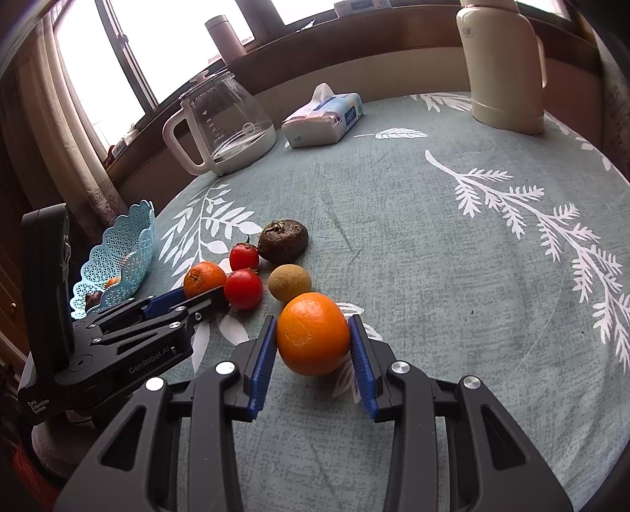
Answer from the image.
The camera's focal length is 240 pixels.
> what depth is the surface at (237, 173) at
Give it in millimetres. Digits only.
397
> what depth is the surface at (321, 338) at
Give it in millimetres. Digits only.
102
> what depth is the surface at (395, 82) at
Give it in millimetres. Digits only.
424
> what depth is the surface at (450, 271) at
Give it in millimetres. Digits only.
134
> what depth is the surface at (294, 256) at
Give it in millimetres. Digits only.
193
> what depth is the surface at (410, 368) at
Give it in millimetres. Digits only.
73
